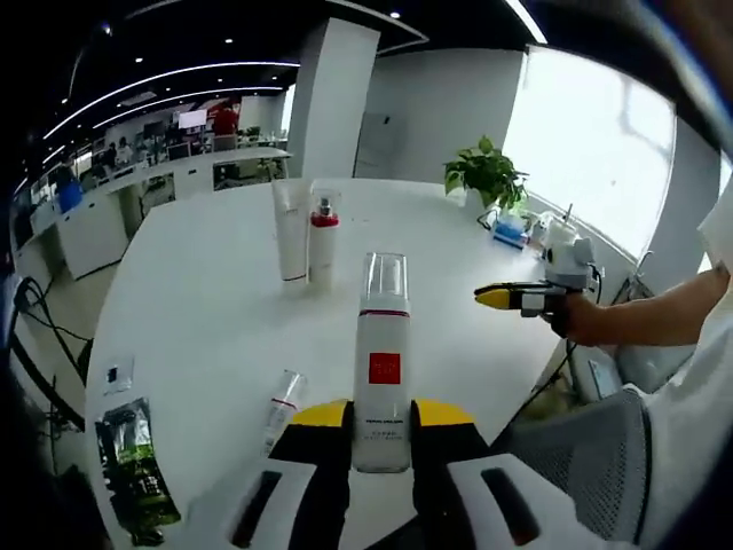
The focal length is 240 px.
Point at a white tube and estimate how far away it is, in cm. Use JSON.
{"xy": [291, 194], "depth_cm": 29.5}
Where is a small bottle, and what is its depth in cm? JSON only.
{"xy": [324, 218], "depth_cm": 33.3}
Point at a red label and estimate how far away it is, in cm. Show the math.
Position in the image: (383, 363)
Opposite edges: (369, 368), (400, 368)
Apparent size = 400 − 369 = 31 px
Physical size ≈ 1.4 cm
Depth = focal length × physical size ÷ apparent size = 240 × 1.4 ÷ 31 = 10.8 cm
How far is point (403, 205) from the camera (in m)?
0.909
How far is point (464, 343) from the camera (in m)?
0.356
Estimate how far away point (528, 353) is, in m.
0.357
